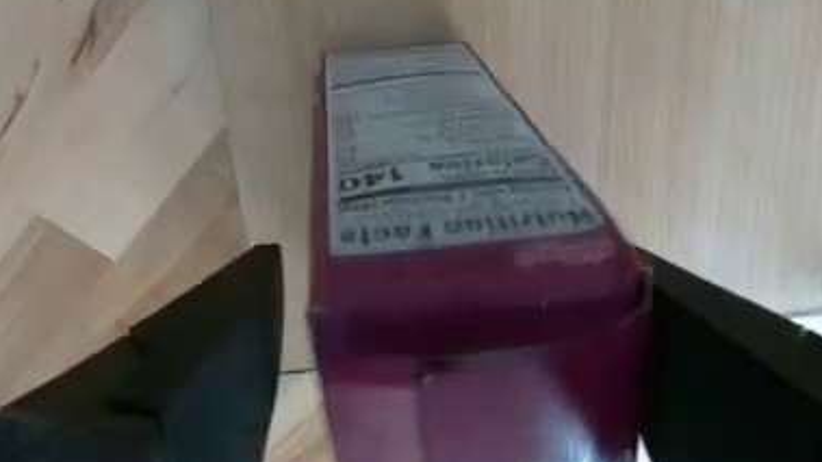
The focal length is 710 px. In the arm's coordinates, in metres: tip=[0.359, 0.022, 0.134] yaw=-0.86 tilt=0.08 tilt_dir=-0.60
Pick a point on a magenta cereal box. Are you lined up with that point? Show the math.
Magenta cereal box: at (473, 263)
Where the gripper would land: (456, 273)
Offset right in the image ≈ -0.002 m
Offset up in the image ≈ 0.014 m
Image right, in the arm's axes = (cos(yaw), sin(yaw)) = (cos(-0.86), sin(-0.86)) = (0.652, -0.758)
Image up, in the arm's axes = (-sin(yaw), cos(yaw)) = (0.758, 0.652)
Move = offset right * image right + offset up * image up = -0.002 * (0.652, -0.758) + 0.014 * (0.758, 0.652) = (0.009, 0.011) m
Goal = tip + move = (0.359, 0.022) + (0.009, 0.011) = (0.368, 0.033) m
Distance to move = sqrt(0.009^2 + 0.011^2) = 0.014 m
Lined up (within 0.02 m)? 0.014 < 0.02, so yes
